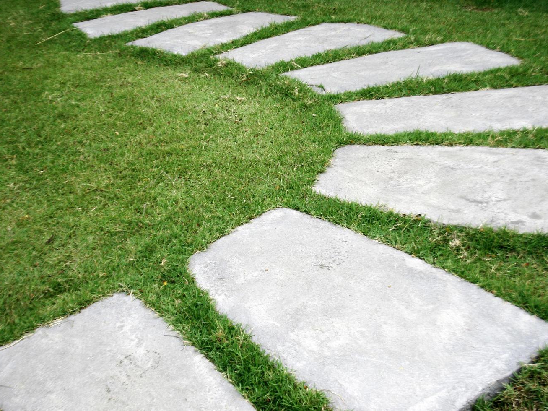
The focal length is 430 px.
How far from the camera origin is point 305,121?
2255mm

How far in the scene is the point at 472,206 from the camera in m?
1.57

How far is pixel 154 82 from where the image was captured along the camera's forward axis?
2.69 meters

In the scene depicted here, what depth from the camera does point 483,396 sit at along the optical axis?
39.8 inches

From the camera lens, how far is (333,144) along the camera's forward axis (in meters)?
2.04

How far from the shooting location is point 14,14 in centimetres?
400

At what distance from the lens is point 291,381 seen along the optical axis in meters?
1.09

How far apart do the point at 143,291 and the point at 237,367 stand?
435mm

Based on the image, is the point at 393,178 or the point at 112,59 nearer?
the point at 393,178

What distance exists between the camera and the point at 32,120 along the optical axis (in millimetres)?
2320

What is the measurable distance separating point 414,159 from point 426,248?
54cm

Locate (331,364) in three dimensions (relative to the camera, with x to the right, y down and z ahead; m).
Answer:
(0.15, 0.41, 1.10)

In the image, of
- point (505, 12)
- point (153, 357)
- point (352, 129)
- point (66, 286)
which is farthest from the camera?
point (505, 12)

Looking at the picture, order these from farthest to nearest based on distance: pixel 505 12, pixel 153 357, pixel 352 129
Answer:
pixel 505 12 → pixel 352 129 → pixel 153 357

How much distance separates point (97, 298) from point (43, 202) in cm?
64

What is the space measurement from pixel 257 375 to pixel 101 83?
221 centimetres

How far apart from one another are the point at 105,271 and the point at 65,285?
13cm

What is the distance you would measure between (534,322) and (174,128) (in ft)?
5.88

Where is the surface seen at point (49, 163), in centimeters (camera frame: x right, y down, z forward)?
(-104, -19, 202)

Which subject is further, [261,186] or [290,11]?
[290,11]

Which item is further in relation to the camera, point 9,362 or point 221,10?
point 221,10

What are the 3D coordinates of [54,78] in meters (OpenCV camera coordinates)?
(-1.38, -0.80, 2.74)

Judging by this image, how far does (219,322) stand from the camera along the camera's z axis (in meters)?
1.26
